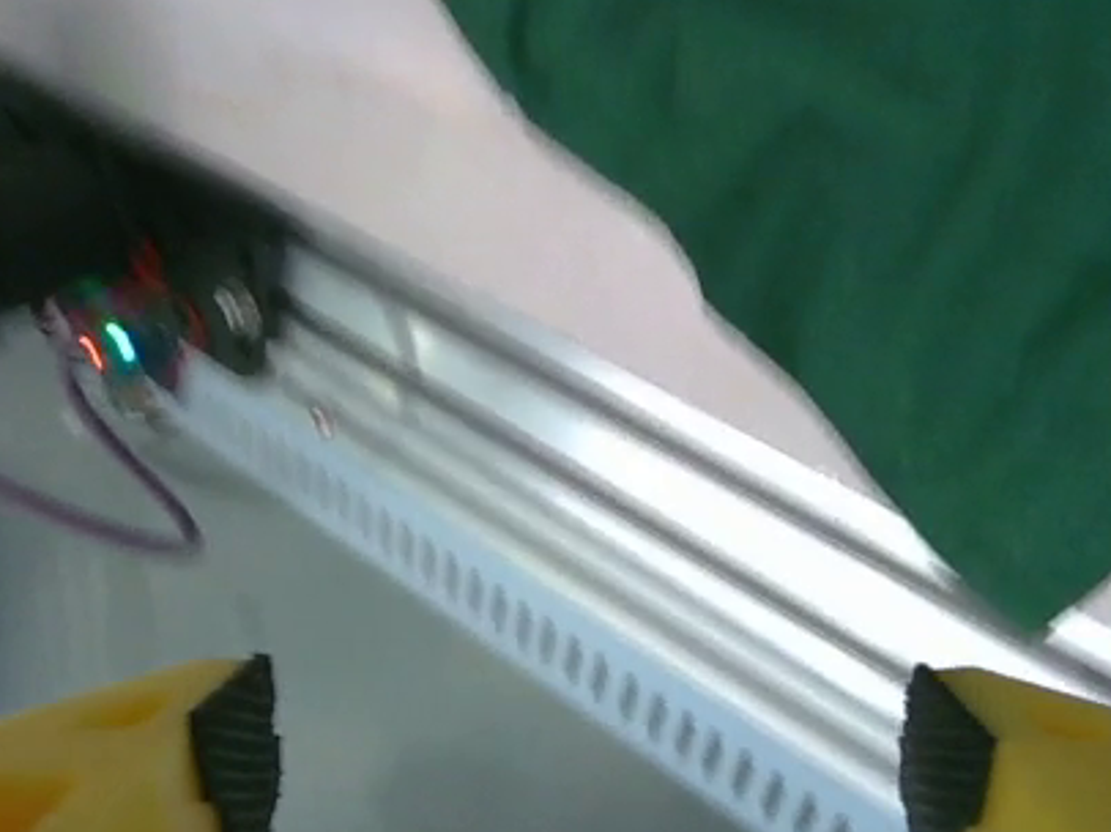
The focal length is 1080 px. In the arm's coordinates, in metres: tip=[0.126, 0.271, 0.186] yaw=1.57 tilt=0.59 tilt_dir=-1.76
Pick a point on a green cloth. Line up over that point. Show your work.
Green cloth: at (994, 9)
Spot straight below the gripper: (1040, 245)
Error right in the image ≈ -0.016 m
Error up in the image ≈ 0.048 m
Image right, in the arm's axes = (cos(yaw), sin(yaw)) = (cos(1.57), sin(1.57)) = (0.001, 1.000)
Image up, in the arm's axes = (-sin(yaw), cos(yaw)) = (-1.000, 0.001)
Move = error right × image right + error up × image up = -0.016 × (0.001, 1.000) + 0.048 × (-1.000, 0.001) = (-0.048, -0.016) m
Goal = tip + move = (0.126, 0.271) + (-0.048, -0.016) = (0.078, 0.255) m
Length of the move = √((-0.048)² + (-0.016)²) = 0.051 m
Lined up before moving (within 0.02 m)? 0.051 ≥ 0.02, so no
